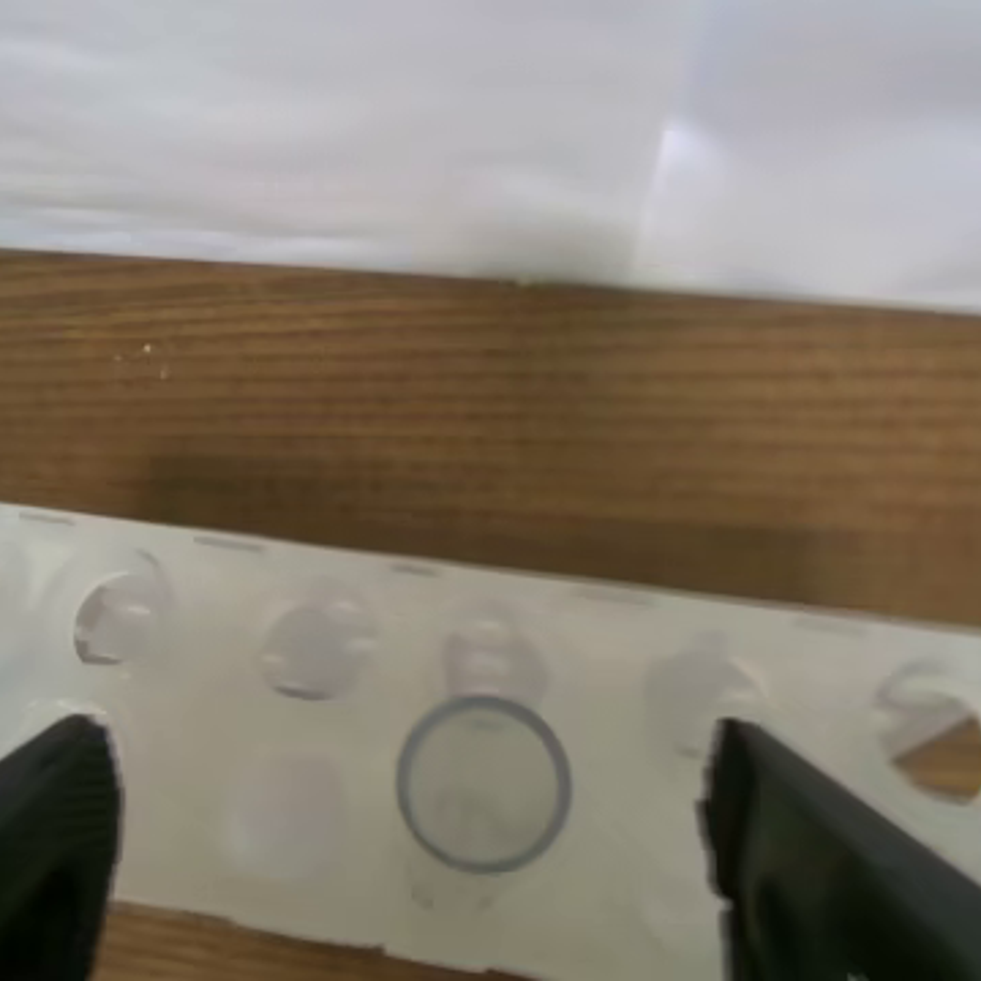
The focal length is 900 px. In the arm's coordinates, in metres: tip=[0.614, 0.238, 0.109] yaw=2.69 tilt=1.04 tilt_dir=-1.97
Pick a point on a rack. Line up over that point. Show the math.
Rack: pixel (222, 791)
Where the gripper would land: (425, 825)
Gap right in the picture ≈ -0.029 m
Gap up in the picture ≈ 0.004 m
Picture right, in the arm's axes = (cos(yaw), sin(yaw)) = (cos(2.69), sin(2.69)) = (-0.900, 0.436)
Picture up, in the arm's axes = (-sin(yaw), cos(yaw)) = (-0.436, -0.900)
Move = gap right * picture right + gap up * picture up = -0.029 * (-0.900, 0.436) + 0.004 * (-0.436, -0.900) = (0.024, -0.016) m
New position = tip + move = (0.614, 0.238) + (0.024, -0.016) = (0.638, 0.222) m
Distance to move = sqrt(0.024^2 + (-0.016)^2) = 0.029 m
Lined up to begin with (within 0.02 m)? 0.029 >= 0.02, so no
